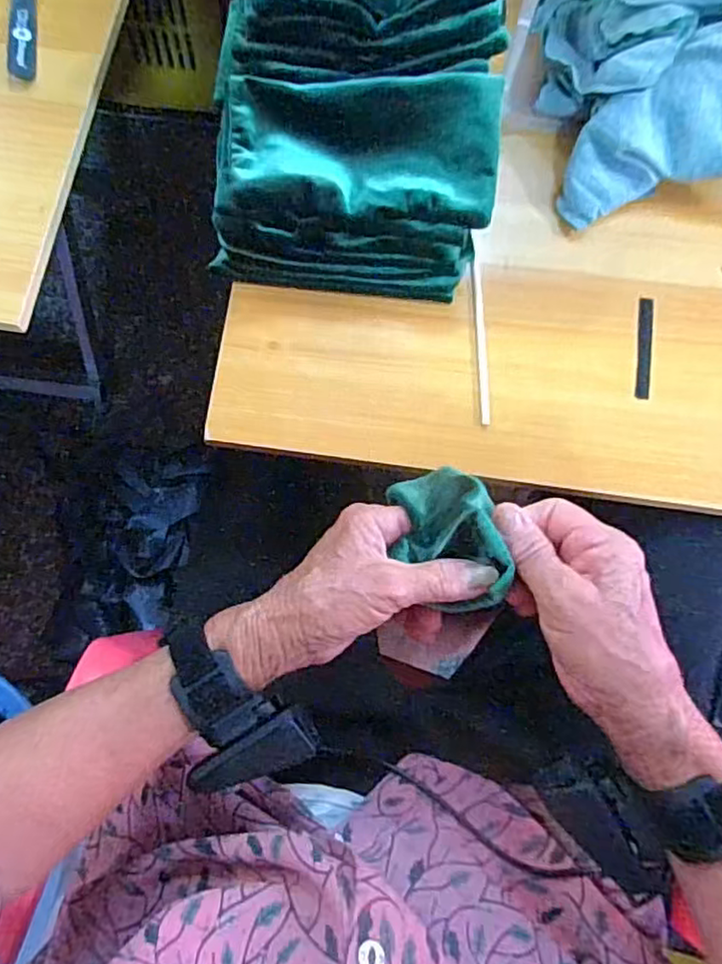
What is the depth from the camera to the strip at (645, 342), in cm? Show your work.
Opposite edges: (647, 298), (642, 400)
Real size across the line of sight ≈ 7.0 cm
Apparent size = √((647 − 642)² + (400 − 298)²) = 102 px
Focal length ≈ 630 px
Depth = focal length × real size ÷ apparent size = 630 × 7.0 ÷ 102 = 43.2 cm
